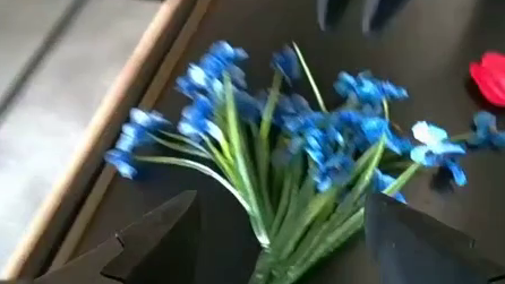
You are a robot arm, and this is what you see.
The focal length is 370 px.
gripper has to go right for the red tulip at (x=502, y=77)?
yes
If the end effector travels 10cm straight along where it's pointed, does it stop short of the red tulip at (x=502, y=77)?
yes
